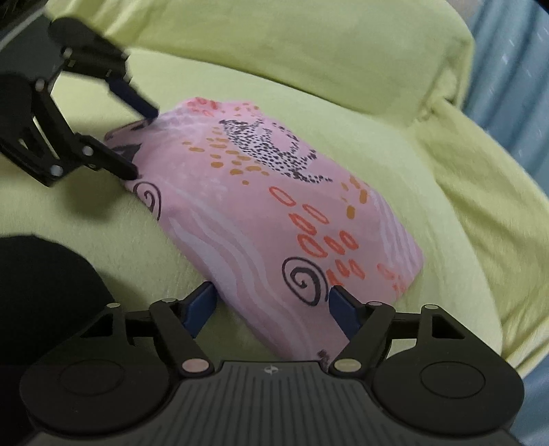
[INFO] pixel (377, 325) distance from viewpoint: 3.0 in.
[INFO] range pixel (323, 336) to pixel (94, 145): 7.4 in.
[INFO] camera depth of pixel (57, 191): 6.3 in.
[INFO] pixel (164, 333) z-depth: 2.8 in.
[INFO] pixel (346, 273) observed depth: 6.8 in.
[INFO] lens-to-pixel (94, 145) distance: 5.4 in.
